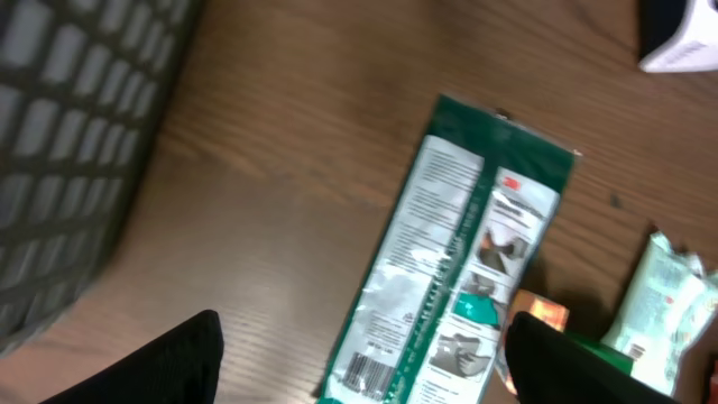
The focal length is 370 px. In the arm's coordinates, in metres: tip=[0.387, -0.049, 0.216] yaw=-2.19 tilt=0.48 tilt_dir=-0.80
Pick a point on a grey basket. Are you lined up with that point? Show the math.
Grey basket: at (93, 51)
Where the gripper would land: (335, 246)
Error right in the picture ≈ -0.128 m
Error up in the picture ≈ 0.111 m
Picture right, in the arm's axes = (cos(yaw), sin(yaw)) = (cos(-2.19), sin(-2.19)) = (-0.580, -0.814)
Picture up, in the arm's axes = (-sin(yaw), cos(yaw)) = (0.814, -0.580)
Move = error right * picture right + error up * picture up = -0.128 * (-0.580, -0.814) + 0.111 * (0.814, -0.580) = (0.165, 0.040) m
New position = tip + move = (0.387, -0.049) + (0.165, 0.040) = (0.552, -0.009) m
Length of the move = sqrt(0.165^2 + 0.040^2) = 0.170 m
Lined up (within 0.02 m)? 0.170 >= 0.02, so no
